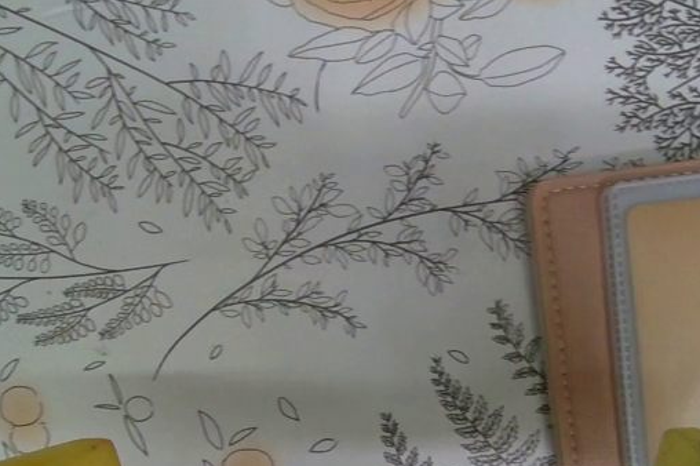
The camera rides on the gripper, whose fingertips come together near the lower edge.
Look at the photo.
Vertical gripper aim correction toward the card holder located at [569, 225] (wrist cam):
up
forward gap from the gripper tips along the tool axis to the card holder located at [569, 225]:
4 centimetres
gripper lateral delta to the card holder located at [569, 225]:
4 centimetres to the right
